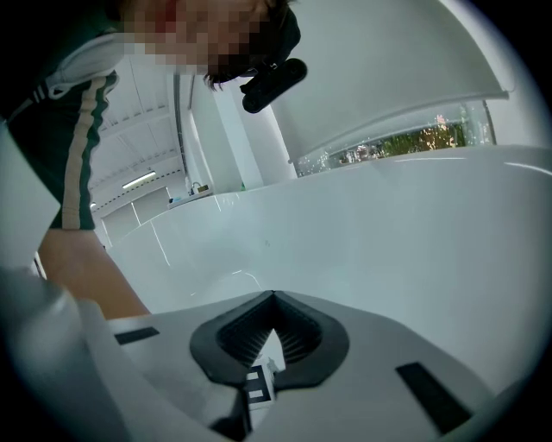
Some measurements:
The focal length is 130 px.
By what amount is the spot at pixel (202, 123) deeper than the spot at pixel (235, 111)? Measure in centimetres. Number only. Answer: 80.9
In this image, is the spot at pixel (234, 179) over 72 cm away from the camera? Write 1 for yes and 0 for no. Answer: 1
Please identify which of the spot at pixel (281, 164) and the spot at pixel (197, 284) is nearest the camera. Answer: spot at pixel (281, 164)
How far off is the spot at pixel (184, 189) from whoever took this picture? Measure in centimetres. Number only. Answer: 420.8
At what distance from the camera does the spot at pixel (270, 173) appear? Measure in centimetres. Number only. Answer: 53.2
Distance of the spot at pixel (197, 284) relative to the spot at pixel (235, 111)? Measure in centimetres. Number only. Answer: 94.4
